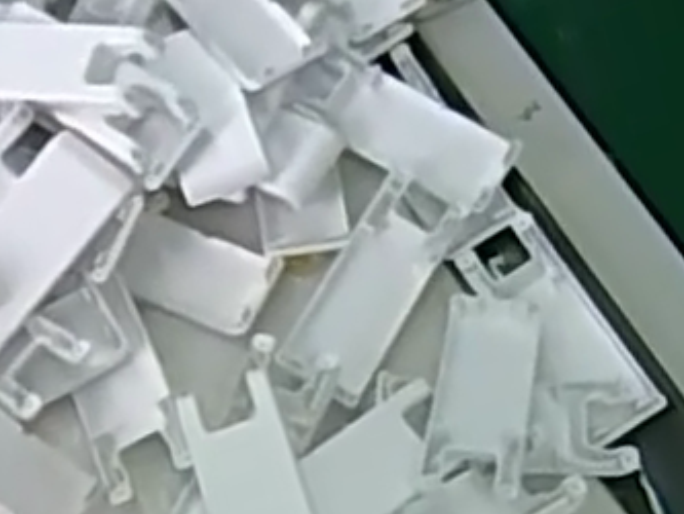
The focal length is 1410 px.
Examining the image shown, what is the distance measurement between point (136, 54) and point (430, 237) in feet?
0.48

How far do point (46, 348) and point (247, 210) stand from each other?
106mm

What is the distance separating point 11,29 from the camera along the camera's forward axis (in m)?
0.61

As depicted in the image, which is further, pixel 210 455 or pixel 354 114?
pixel 354 114

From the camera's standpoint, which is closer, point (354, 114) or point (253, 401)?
point (253, 401)

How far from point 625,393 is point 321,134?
17.1 centimetres

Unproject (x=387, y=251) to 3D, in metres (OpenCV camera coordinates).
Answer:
(0.019, -0.002, 0.606)

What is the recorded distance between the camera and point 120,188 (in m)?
0.58

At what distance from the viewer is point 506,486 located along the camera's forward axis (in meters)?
0.53

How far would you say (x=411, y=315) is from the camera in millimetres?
600

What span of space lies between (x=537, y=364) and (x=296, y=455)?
10.8cm

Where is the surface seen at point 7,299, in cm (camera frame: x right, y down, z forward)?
(-13.5, 1.7, 57.3)

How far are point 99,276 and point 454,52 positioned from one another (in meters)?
0.21

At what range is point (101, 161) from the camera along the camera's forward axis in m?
0.58

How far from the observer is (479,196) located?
2.018ft

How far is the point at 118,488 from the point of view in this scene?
1.817ft

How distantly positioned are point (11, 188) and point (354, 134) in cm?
15.2

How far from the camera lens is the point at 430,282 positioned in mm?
606

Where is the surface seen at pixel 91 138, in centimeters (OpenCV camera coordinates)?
(-10.3, -4.8, 58.5)

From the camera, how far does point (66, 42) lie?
59.8cm
